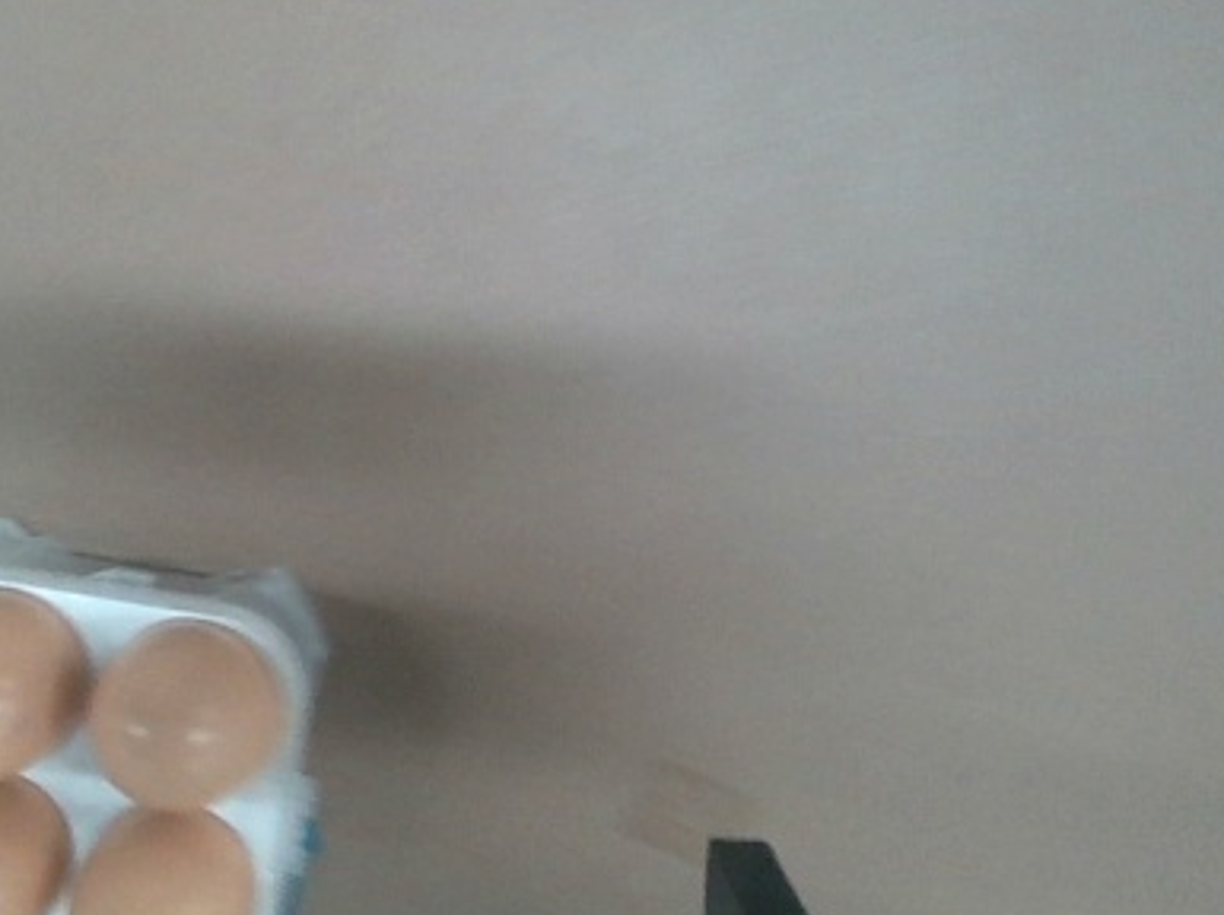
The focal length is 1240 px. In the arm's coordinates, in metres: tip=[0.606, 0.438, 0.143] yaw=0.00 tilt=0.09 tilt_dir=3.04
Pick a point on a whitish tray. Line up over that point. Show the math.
Whitish tray: at (87, 767)
Where the gripper would land: (439, 593)
Offset right in the image ≈ -0.080 m
Offset up in the image ≈ -0.034 m
Image right, in the arm's axes = (cos(yaw), sin(yaw)) = (cos(0.00), sin(0.00)) = (1.000, 0.000)
Image up, in the arm's axes = (-sin(yaw), cos(yaw)) = (0.000, 1.000)
Move = offset right × image right + offset up × image up = -0.080 × (1.000, 0.000) + (-0.034) × (0.000, 1.000) = (-0.080, -0.034) m
New position = tip + move = (0.606, 0.438) + (-0.080, -0.034) = (0.526, 0.404) m
Distance to move = √((-0.080)² + (-0.034)²) = 0.087 m
Lined up already (within 0.02 m)? 0.087 ≥ 0.02, so no
